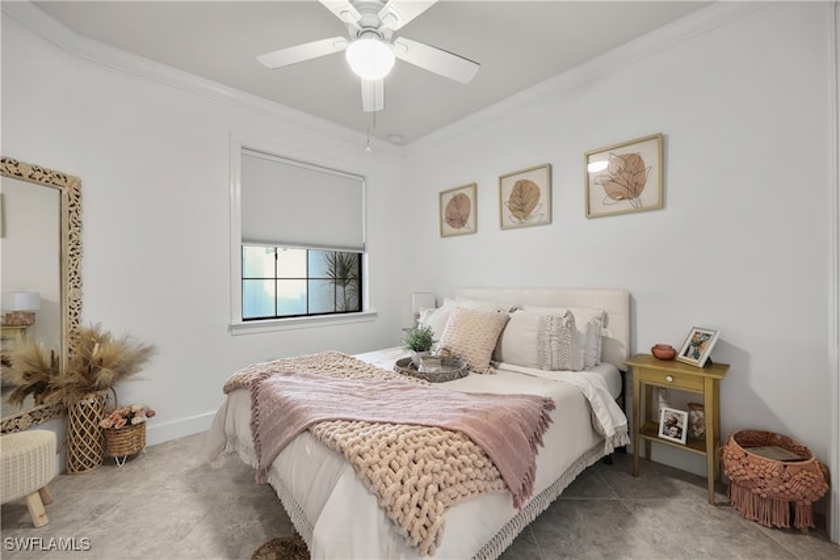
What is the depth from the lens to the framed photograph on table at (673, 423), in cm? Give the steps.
Edges: (673, 408), (673, 442)
Actual size across the line of sight ~ 19.8 cm
Size in the image = 442 - 408 = 34 px
Focal length ~ 360 px
Distance = focal length * actual size / size in the image = 360 * 19.8 / 34 = 209.6 cm
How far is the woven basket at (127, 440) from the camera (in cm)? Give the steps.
Edges: (103, 440), (146, 440)
Actual size across the line of sight ~ 27.3 cm
Size in the image = 146 - 103 = 43 px
Distance = focal length * actual size / size in the image = 360 * 27.3 / 43 = 228.6 cm
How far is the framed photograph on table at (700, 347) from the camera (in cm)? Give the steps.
Edges: (705, 328), (690, 365)
Actual size across the line of sight ~ 23.0 cm
Size in the image = sqrt((705 - 690)**2 + (365 - 328)**2) = 40 px
Distance = focal length * actual size / size in the image = 360 * 23.0 / 40 = 207.0 cm
